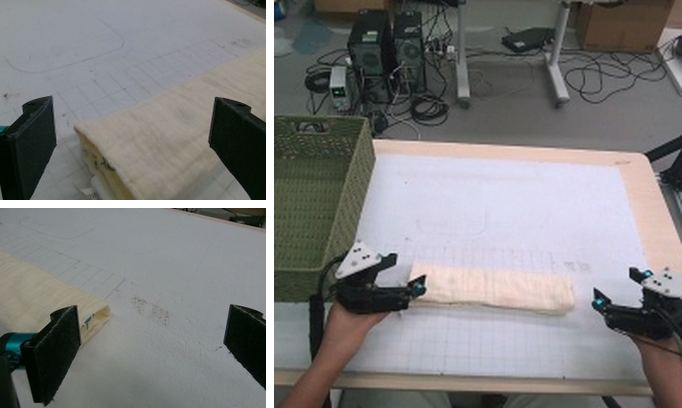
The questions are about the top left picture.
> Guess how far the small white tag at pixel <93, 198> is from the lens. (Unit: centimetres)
Looks like 13.1 centimetres.
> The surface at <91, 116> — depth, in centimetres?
Depth: 18.1 centimetres.
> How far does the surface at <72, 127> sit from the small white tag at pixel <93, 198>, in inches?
I get 2.3 inches.
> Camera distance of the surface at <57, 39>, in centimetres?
Somewhere near 24.9 centimetres.
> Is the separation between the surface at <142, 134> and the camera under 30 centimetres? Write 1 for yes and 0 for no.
1
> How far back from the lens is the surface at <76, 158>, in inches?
Its depth is about 6.0 inches.
